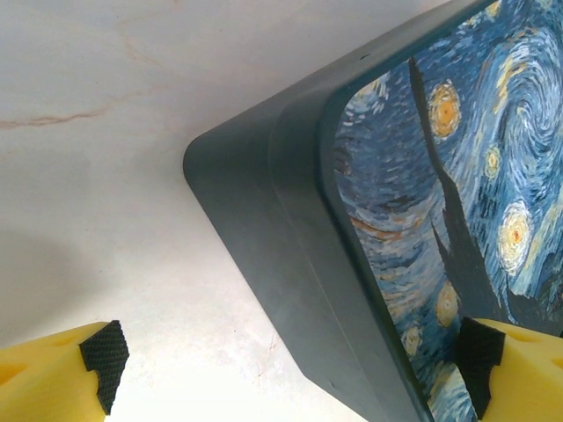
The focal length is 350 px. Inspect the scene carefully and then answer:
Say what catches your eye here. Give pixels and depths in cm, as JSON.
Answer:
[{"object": "tin", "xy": [422, 176], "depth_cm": 8.0}]

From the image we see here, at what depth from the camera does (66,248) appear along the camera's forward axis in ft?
0.32

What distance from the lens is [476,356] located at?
3.31 inches

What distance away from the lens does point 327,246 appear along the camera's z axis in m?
0.07

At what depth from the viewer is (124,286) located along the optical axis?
0.356ft

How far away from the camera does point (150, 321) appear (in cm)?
11.4

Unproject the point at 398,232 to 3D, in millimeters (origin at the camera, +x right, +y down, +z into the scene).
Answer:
(26, 5, 76)

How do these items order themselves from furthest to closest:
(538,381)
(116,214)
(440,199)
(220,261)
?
(220,261)
(116,214)
(440,199)
(538,381)

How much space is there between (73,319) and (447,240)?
10.7 cm

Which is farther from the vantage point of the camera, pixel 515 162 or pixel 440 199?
pixel 515 162

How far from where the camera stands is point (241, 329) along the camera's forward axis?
5.28 inches

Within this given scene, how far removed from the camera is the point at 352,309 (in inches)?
3.08

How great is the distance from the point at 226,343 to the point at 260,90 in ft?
0.32

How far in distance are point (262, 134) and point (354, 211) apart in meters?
0.03

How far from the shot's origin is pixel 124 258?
0.11 metres

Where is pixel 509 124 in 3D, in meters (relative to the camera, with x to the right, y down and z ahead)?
(0.068, -0.026, 0.102)

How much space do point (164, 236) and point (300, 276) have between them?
0.05 metres

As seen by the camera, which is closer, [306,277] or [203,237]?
[306,277]
